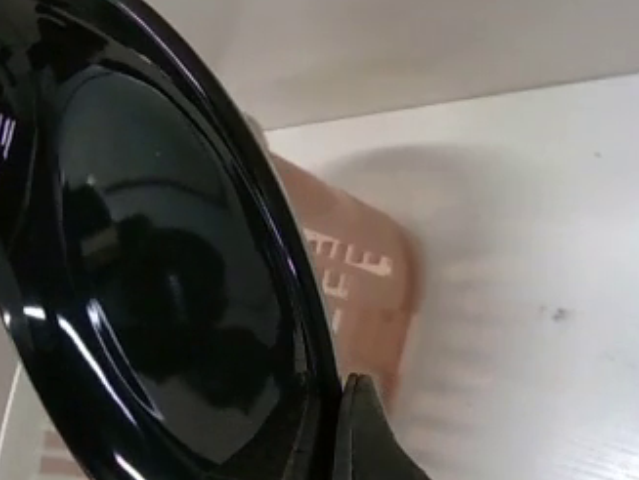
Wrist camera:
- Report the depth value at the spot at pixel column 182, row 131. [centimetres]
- about 16 centimetres
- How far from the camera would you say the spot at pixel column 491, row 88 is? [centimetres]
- about 52 centimetres
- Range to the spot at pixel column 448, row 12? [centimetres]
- about 43 centimetres
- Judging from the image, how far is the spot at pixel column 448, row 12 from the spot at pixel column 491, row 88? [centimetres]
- about 10 centimetres
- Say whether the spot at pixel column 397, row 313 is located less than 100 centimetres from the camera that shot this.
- yes
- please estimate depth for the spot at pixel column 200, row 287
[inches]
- about 7 inches
